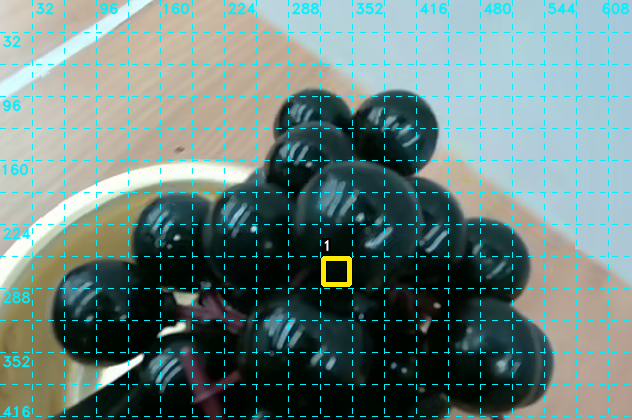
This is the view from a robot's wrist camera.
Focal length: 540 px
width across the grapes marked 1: 2.3 cm.
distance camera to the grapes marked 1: 9.2 cm.
